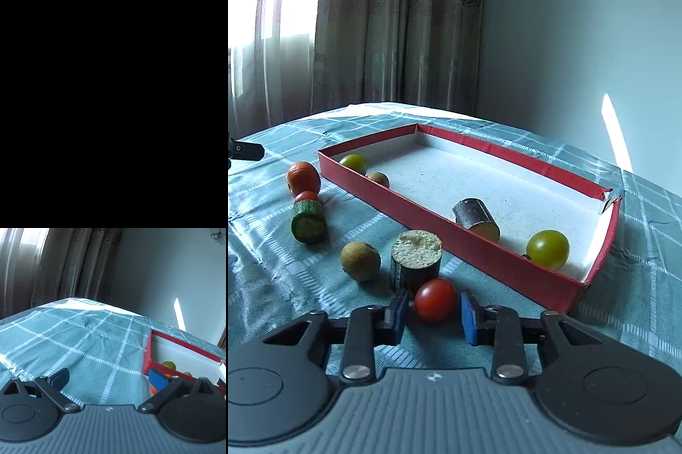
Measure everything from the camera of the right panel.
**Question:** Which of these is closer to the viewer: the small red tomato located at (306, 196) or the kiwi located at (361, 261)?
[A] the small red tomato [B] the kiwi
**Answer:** B

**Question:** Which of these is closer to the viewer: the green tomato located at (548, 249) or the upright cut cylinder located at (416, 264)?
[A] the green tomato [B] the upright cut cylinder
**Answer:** B

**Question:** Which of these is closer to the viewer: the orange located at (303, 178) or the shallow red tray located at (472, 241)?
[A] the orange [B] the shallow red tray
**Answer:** B

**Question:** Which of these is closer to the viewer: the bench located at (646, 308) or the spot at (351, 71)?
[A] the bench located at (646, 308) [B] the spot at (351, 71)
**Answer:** A

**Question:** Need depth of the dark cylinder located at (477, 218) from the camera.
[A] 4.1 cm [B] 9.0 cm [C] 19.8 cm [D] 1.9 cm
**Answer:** C

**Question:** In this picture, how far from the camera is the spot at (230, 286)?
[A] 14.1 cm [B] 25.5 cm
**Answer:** A

